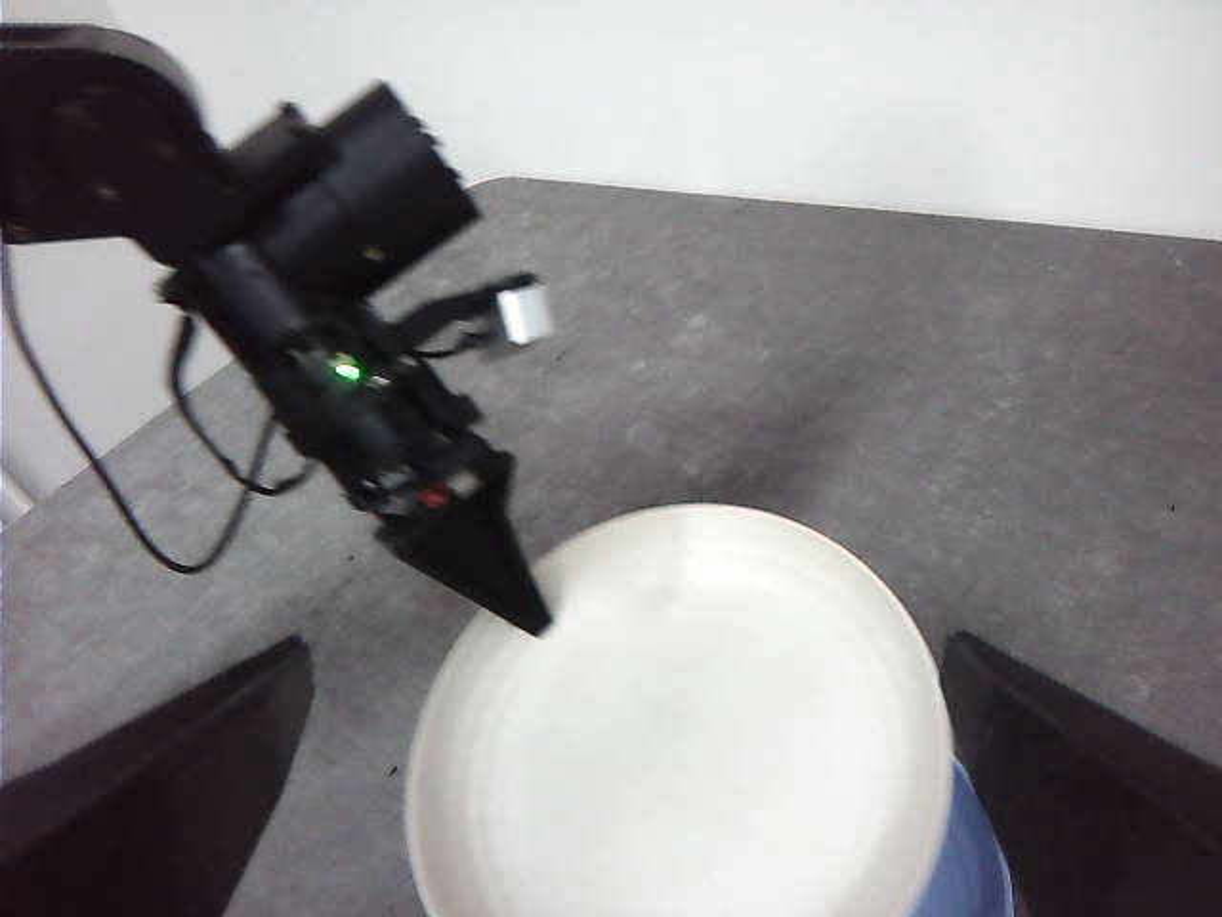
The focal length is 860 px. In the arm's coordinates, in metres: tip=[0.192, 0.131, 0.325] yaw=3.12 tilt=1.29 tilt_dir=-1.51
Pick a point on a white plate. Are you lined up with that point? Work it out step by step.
White plate: pixel (718, 740)
Where the gripper would land if lowered vertically: below the picture
Offset right in the picture ~ -0.015 m
Offset up in the picture ~ 0.112 m
Picture right, in the arm's axes = (cos(yaw), sin(yaw)) = (cos(3.12), sin(3.12)) = (-1.000, 0.022)
Picture up, in the arm's axes = (-sin(yaw), cos(yaw)) = (-0.022, -1.000)
Move = offset right * picture right + offset up * picture up = -0.015 * (-1.000, 0.022) + 0.112 * (-0.022, -1.000) = (0.013, -0.112) m
New position = tip + move = (0.192, 0.131) + (0.013, -0.112) = (0.205, 0.019) m
Length of the move = sqrt(0.013**2 + (-0.112)**2) = 0.113 m
Lined up (within 0.02 m)? 0.113 >= 0.02, so no
